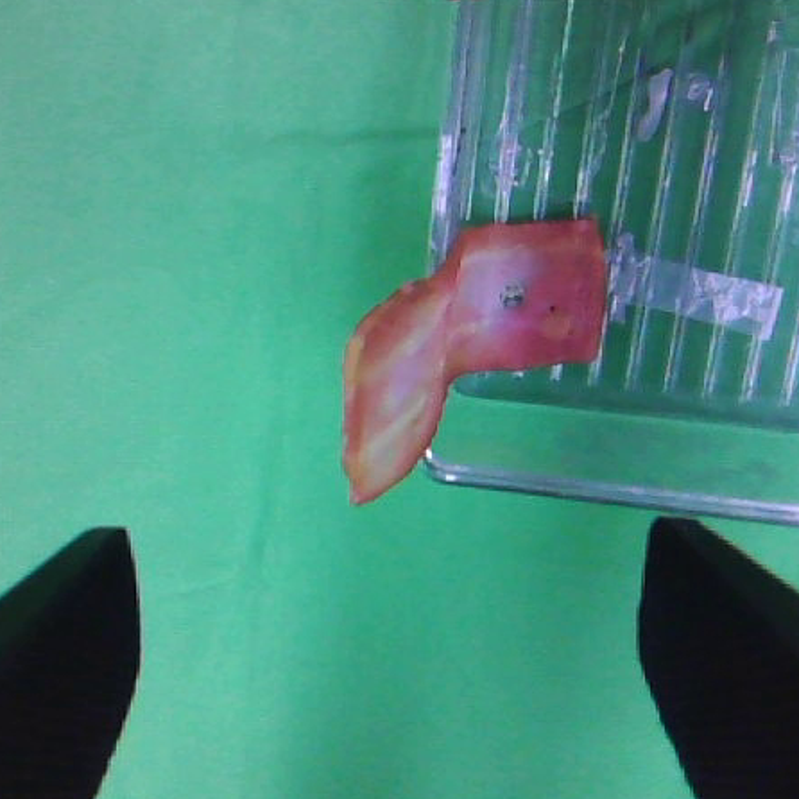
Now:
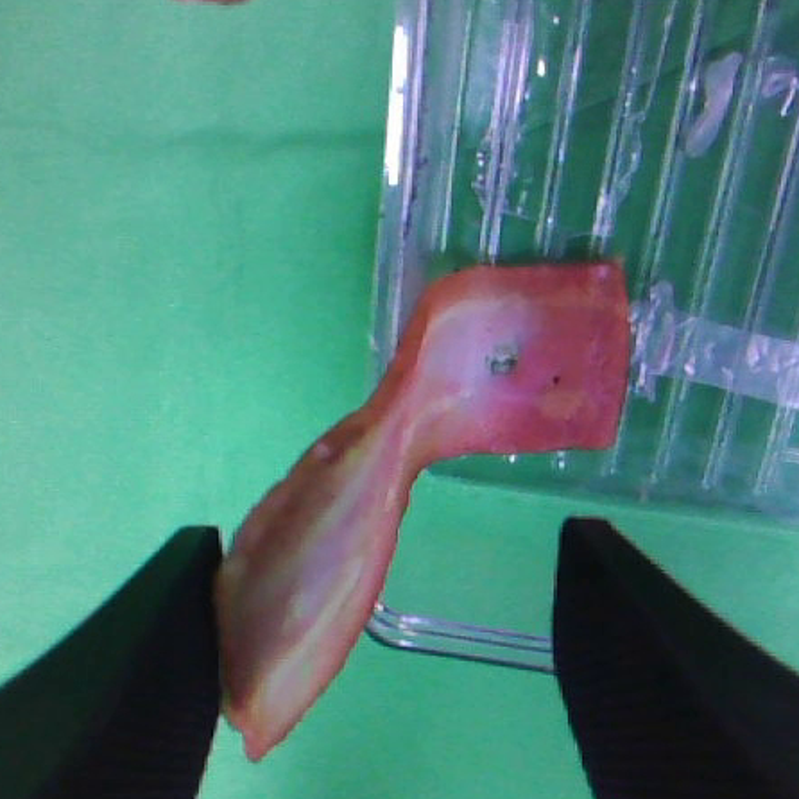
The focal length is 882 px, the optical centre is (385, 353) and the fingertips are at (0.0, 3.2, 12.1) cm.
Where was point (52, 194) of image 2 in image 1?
[182, 179]
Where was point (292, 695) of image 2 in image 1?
[382, 469]
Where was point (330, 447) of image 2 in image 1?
[412, 289]
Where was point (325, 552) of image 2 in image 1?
[405, 368]
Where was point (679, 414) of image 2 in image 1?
[643, 335]
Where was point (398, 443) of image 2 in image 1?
[445, 335]
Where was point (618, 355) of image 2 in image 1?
[597, 289]
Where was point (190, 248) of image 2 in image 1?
[281, 220]
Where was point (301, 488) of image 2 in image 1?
[391, 313]
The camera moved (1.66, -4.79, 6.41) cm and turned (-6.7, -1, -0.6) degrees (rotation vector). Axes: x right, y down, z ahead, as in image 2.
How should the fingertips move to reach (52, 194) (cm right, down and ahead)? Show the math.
In image 1: (182, 179)
Lens distortion: small
With the camera's turn undone = (182, 179) rotated by (6.7, 1, 0.6) degrees = (195, 68)
Shift in x = 195 - 52 = 143 px
Pixels from centre = 195 - 385 = -190 px
Depth = (focal length * move right - pixels from centre * move ahead) / shift = (882 * 1.66 - (-190) * 6.41) / 143 = (1464.12 - (-1217.9)) / 143 = 2682.02 / 143 = 18.8 cm
Right of the camera = (x - centre x) * depth / focal length = (52 - 385) * 18.8 / 882 = -7.1 cm
Down from the camera = (y - centre y) * depth / focal length = (194 - 353) * 18.8 / 882 = -3.4 cm
From the fingertips = (right, down, depth) - fingertips = (-7.1, -3.4, 18.8) - (0.0, 3.2, 12.1) = (-7.1, -6.6, 6.7) cm
Between the fingers? no
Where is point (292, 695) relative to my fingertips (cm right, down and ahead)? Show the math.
In image 1: (382, 469)
Lens distortion: small
With the camera's turn undone = (382, 469) rotated by (6.7, 1, 0.6) degrees = (397, 365)
Shift in y = 365 - 695 = -330 px
Pixels from centre = 365 - 353 = 12 px
Depth = (focal length * move down - pixels from centre * move ahead) / shift = (882 * (-4.79) - 12 * 6.41) / (-330) = (-4224.78 - 76.92) / (-330) = -4301.7 / (-330) = 13.0 cm
Right of the camera = (x - centre x) * depth / focal length = (292 - 385) * 13.0 / 882 = -1.4 cm
Down from the camera = (y - centre y) * depth / focal length = (695 - 353) * 13.0 / 882 = 5.0 cm
From the fingertips = (right, down, depth) - fingertips = (-1.4, 5.0, 13.0) - (0.0, 3.2, 12.1) = (-1.4, 1.8, 0.9) cm
Between the fingers? no
